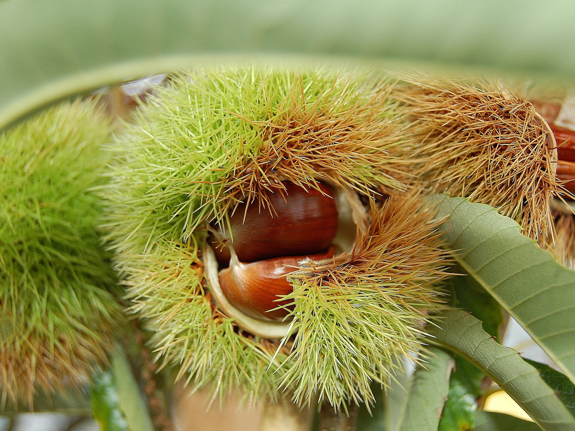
The longest side of the glossy chestnut shell at [281, 226] is approximately 1 inch.
As the crow flies, the tan dried husk at [482, 149] to the glossy chestnut shell at [281, 226] is 2 inches.
The glossy chestnut shell at [281, 226] appears at a camera distance of 5 inches.
